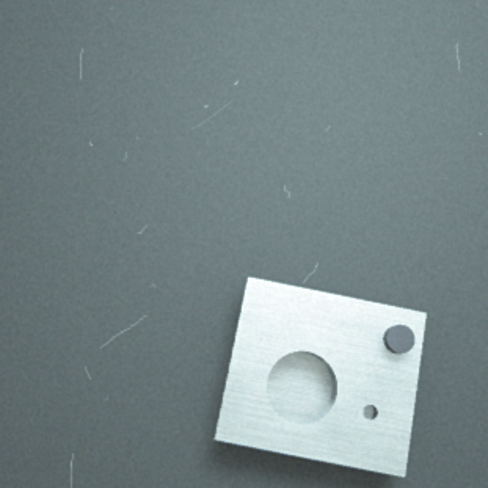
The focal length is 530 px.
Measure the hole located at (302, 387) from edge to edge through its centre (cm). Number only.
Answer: 5
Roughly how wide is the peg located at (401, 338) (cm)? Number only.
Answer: 2
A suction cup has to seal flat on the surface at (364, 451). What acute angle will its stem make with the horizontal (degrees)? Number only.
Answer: 90
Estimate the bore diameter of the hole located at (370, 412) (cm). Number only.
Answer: 1
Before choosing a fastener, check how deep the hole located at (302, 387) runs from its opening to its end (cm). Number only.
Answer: 2
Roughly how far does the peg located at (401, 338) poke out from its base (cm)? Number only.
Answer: 1
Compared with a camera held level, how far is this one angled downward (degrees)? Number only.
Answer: 77
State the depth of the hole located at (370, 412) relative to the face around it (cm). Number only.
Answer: 1
